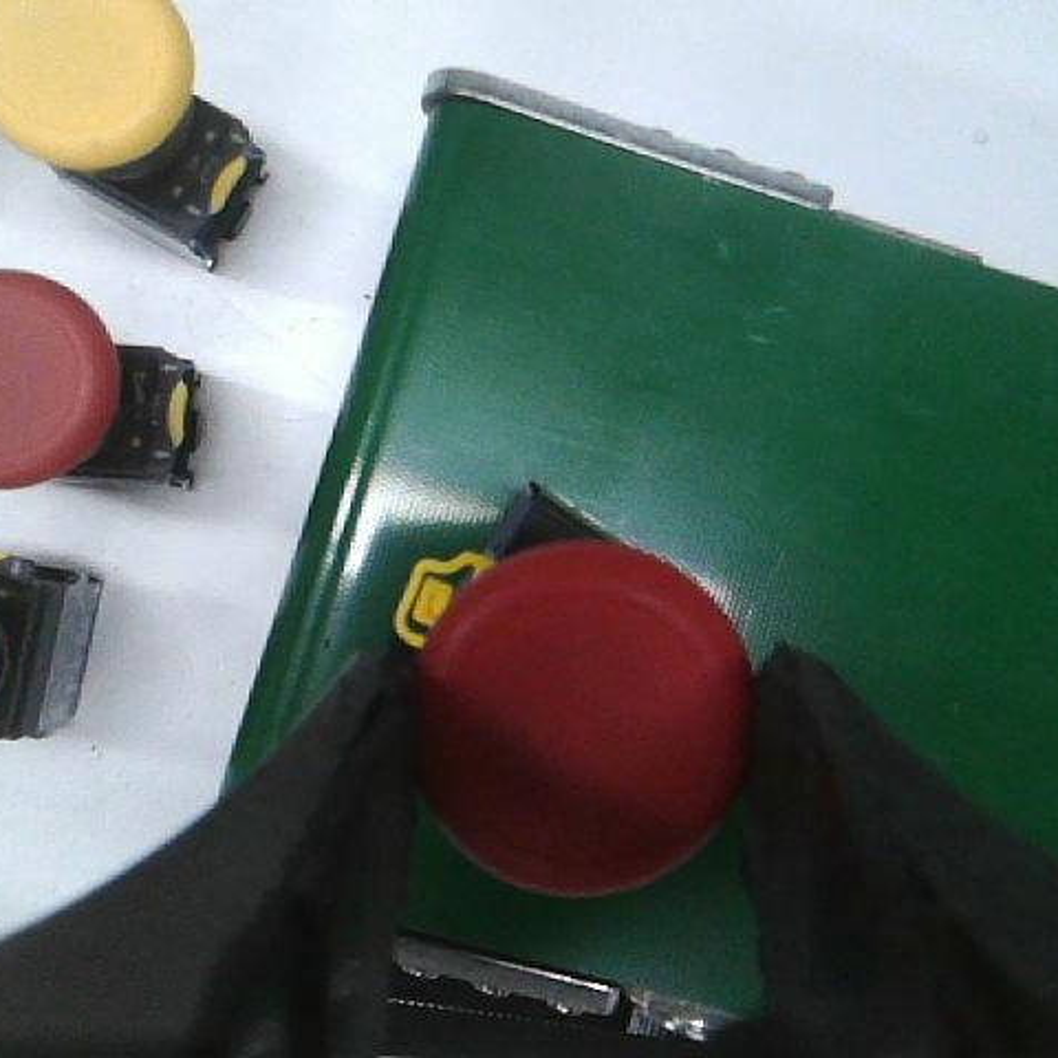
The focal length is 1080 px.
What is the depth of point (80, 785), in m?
0.26
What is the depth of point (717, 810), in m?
0.12
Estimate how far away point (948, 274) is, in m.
0.21
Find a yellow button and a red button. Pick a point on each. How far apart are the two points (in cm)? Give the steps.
Yellow button: pixel (82, 78), depth ≈ 19.3 cm
Red button: pixel (3, 364), depth ≈ 18.9 cm
Difference in the image plane ≈ 5.2 cm
Depth difference = 19.3 - 18.9 = 0.4 cm
Distance = √(difference in the image plane² + depth difference²) = √(5.2² + 0.4²) = 5.2 cm
